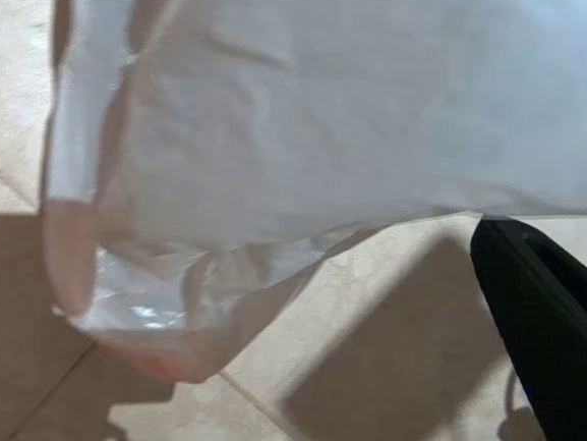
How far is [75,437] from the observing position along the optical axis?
0.358 metres

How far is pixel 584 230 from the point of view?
45.0 centimetres

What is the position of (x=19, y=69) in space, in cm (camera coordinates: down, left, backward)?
(-8.0, 14.4, -33.7)

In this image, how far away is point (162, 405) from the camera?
37.3cm

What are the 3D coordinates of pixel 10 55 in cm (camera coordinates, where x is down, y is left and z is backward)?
(-8.7, 14.8, -33.5)

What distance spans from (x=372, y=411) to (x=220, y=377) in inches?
3.88

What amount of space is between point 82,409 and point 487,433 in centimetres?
25.4

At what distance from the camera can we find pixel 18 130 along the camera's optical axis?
33.8cm

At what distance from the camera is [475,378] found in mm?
435

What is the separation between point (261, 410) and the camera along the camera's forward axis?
1.290ft

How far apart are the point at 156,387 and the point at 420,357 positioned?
16.2cm

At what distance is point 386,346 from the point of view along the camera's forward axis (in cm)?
41.4

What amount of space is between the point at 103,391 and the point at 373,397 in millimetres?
164

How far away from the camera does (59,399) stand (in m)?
0.354

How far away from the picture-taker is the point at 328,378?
1.326 feet

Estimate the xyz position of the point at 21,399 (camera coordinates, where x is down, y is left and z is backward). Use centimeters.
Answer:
(10.0, 15.1, -34.7)
